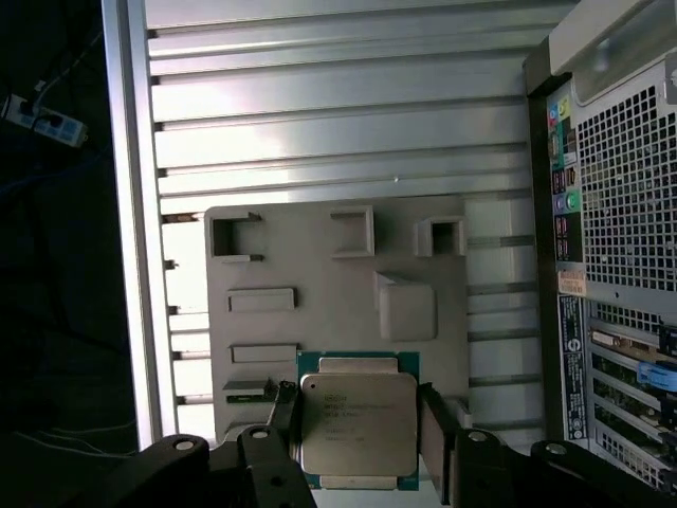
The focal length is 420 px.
Q: What's the camera depth reading for the spot at pixel (256, 466)? Give it in m.
A: ~0.094 m.
Q: What's the camera depth reading for the spot at pixel (157, 257)? Give it in m.
A: ~0.361 m.
Q: What's the camera depth reading for the spot at pixel (90, 464)? Give it in m.
A: ~1.234 m.
Q: What's the camera depth reading for the spot at pixel (81, 68)? Give it in m.
A: ~1.197 m.
Q: What's the camera depth reading for the spot at pixel (105, 436)? Give it in m.
A: ~1.225 m.
Q: What's the camera depth reading for the spot at pixel (222, 360)? Give it in m.
A: ~0.355 m.
